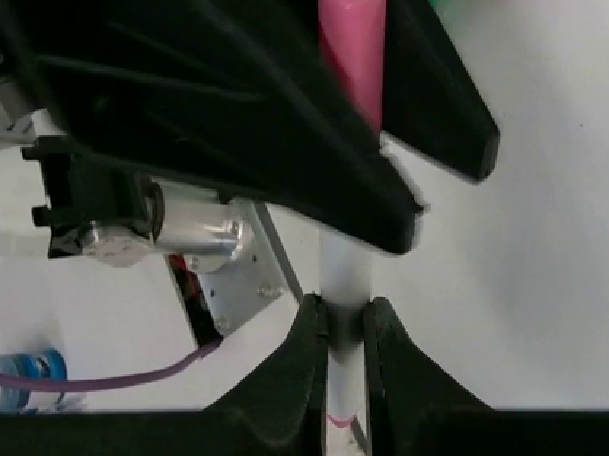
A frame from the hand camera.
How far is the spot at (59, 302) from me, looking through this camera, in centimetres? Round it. It's roughly 70 cm from the lens.
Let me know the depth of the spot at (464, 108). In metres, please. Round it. 0.11 m.
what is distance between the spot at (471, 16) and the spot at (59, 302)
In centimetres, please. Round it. Straight line: 56 cm.
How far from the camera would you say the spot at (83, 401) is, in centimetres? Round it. About 66 cm from the camera.
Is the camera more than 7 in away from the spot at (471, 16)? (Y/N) Y
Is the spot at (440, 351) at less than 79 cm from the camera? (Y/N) Y
